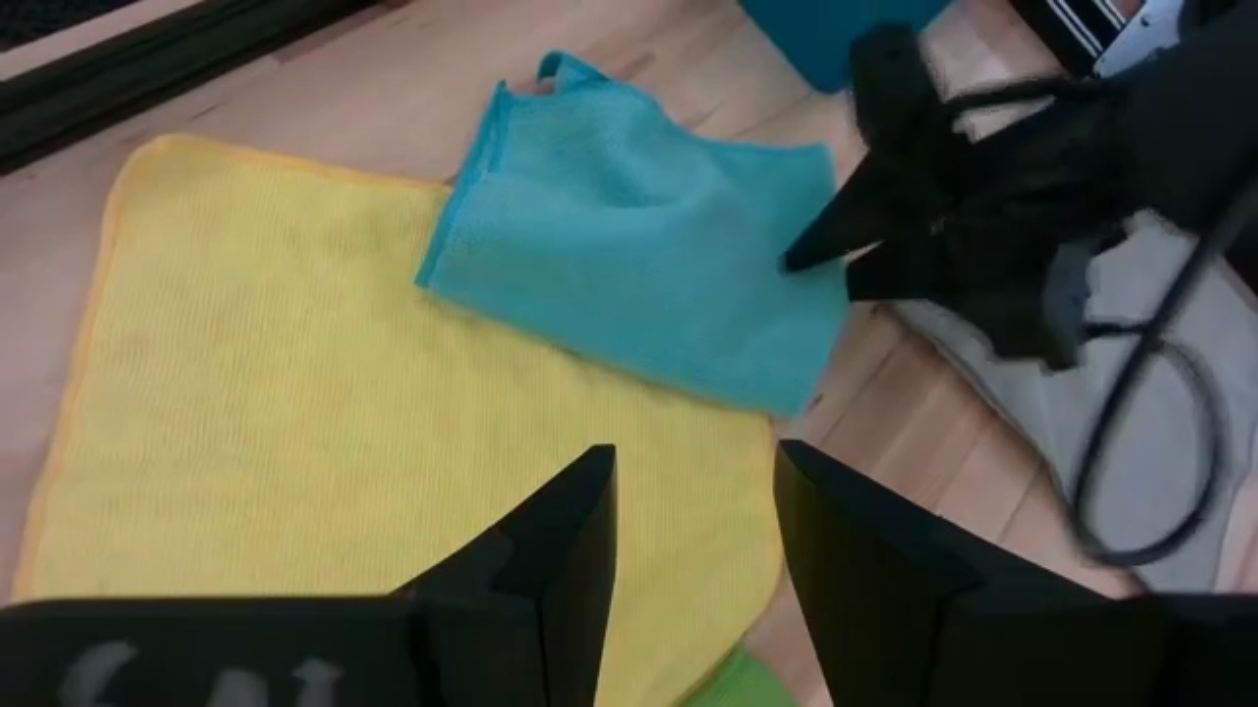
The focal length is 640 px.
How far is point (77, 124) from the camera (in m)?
0.256
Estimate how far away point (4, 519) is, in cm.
22.1
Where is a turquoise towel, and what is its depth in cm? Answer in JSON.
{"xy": [622, 222], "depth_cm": 29.6}
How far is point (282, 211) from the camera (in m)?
0.279
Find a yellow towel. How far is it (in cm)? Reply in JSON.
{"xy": [311, 423], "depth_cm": 26.2}
